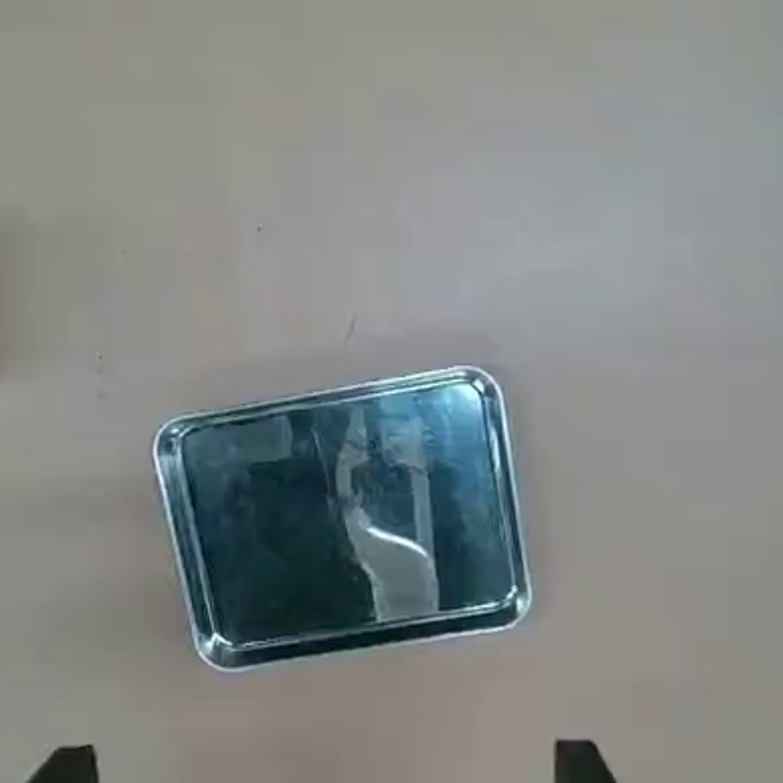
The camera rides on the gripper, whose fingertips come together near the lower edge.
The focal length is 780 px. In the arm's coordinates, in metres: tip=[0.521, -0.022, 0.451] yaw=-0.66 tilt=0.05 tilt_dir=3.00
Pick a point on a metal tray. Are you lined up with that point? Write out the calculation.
Metal tray: at (344, 518)
Spot straight below the gripper: (394, 466)
Error right in the picture ~ -0.039 m
Error up in the picture ~ -0.040 m
Picture right, in the arm's axes = (cos(yaw), sin(yaw)) = (cos(-0.66), sin(-0.66)) = (0.790, -0.613)
Picture up, in the arm's axes = (-sin(yaw), cos(yaw)) = (0.613, 0.790)
Move = error right * picture right + error up * picture up = -0.039 * (0.790, -0.613) + (-0.040) * (0.613, 0.790) = (-0.055, -0.008) m
New position = tip + move = (0.521, -0.022) + (-0.055, -0.008) = (0.466, -0.030) m
Distance to move = sqrt((-0.055)**2 + (-0.008)**2) = 0.056 m
Lined up (within 0.02 m)? 0.056 >= 0.02, so no
